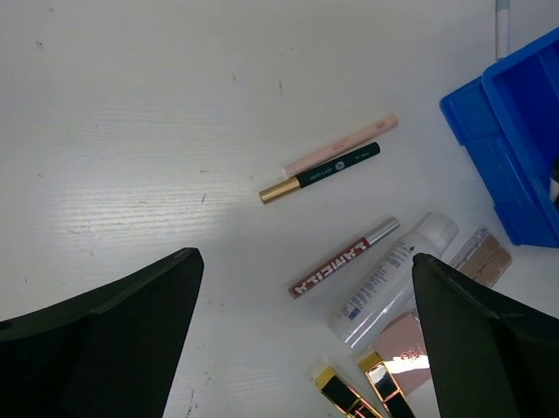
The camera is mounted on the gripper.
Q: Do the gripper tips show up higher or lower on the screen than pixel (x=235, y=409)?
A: higher
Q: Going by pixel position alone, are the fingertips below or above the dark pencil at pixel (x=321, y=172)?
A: below
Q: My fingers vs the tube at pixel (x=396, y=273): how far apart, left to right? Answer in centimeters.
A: 7.7 to the right
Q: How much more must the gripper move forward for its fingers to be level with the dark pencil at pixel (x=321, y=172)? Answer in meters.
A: 0.196
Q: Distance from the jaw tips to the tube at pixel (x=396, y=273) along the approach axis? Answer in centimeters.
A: 11.5
